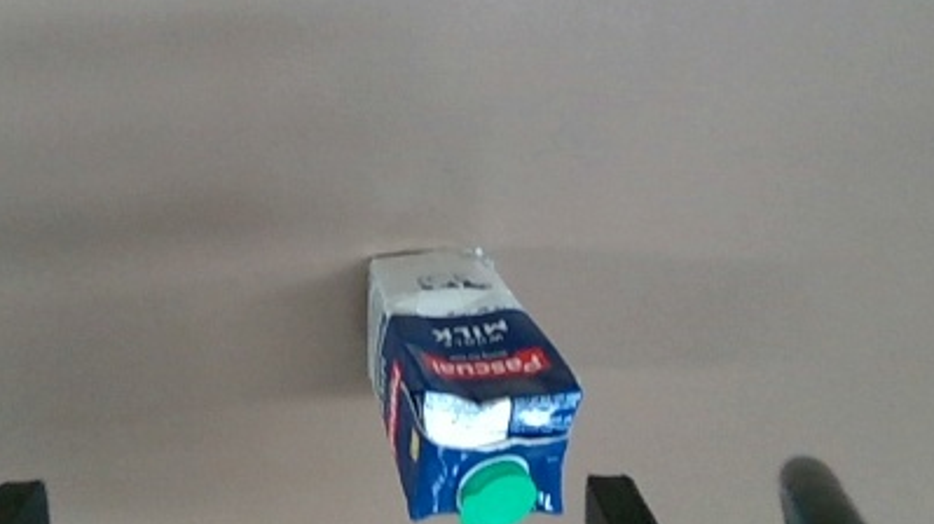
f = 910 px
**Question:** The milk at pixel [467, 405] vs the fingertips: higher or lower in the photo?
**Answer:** higher

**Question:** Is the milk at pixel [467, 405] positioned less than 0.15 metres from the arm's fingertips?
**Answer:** nope

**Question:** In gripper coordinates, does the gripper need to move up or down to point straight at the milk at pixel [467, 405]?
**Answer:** down

